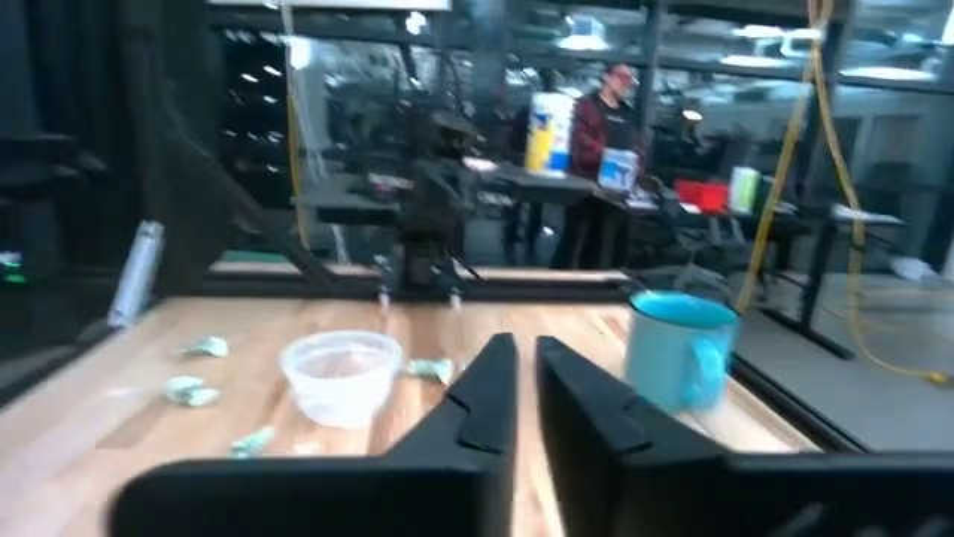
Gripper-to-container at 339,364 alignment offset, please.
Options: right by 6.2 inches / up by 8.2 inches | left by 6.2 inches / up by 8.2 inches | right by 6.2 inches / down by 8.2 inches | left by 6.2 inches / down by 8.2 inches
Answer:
left by 6.2 inches / down by 8.2 inches
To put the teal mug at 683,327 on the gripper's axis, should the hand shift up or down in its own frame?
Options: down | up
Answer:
down
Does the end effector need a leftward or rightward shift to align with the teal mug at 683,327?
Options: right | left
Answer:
right
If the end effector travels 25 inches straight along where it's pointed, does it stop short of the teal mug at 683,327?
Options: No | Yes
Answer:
No
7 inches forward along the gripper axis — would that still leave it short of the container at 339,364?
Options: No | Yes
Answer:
Yes
